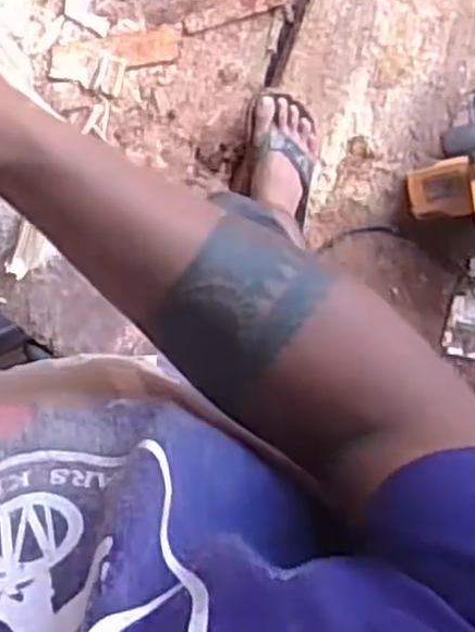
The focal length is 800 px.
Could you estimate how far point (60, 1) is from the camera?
3.922ft

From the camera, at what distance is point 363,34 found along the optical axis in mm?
1292

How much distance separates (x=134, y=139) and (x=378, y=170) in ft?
1.359

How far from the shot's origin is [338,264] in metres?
1.377

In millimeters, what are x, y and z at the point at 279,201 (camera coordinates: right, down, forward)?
(62, -176, 1224)

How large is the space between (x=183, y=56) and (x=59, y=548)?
3.554ft

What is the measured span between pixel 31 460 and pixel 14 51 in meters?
1.002

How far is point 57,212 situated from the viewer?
0.335 meters

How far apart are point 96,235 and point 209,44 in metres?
1.022

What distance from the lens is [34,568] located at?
308 millimetres

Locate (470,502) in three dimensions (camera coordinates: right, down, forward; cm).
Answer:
(7.9, 6.3, 30.4)

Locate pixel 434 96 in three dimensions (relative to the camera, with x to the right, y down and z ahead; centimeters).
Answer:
(32.7, -37.3, 136.5)

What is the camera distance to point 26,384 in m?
0.426

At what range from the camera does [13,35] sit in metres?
1.188

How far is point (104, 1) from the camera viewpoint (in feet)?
3.978

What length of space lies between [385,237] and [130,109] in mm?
471

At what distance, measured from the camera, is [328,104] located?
50.43 inches
